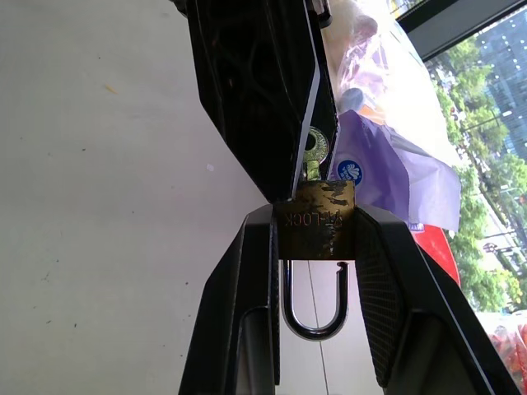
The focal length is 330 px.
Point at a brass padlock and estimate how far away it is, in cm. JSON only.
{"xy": [317, 231], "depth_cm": 9.5}
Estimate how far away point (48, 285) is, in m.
0.149
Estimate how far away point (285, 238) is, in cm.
9.6
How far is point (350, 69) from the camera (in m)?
0.340
